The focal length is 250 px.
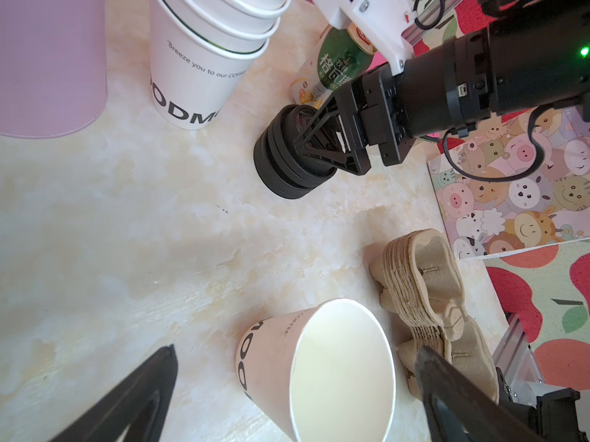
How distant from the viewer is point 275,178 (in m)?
0.279

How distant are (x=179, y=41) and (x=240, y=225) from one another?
0.154 metres

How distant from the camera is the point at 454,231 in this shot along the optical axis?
50.6 cm

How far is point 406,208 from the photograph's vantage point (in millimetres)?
458

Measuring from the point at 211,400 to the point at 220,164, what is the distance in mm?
206

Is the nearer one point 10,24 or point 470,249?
point 10,24

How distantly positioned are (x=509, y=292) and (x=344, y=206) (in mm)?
550

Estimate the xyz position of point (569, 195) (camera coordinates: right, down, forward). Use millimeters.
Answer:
(421, -37, 380)

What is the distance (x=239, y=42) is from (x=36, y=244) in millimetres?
191

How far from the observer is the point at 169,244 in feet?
0.719

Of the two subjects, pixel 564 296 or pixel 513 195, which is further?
pixel 564 296

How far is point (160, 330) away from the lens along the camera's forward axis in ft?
0.653

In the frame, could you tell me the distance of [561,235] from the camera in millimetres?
388

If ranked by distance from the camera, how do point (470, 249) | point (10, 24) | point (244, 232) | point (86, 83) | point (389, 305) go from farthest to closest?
point (470, 249) → point (389, 305) → point (244, 232) → point (86, 83) → point (10, 24)

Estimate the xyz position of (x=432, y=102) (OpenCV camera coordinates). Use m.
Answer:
(0.097, -0.078, 0.173)

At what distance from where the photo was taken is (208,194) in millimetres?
252

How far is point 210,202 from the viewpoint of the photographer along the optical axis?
250 millimetres

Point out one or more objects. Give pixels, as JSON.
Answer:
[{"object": "cup", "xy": [313, 374]}]
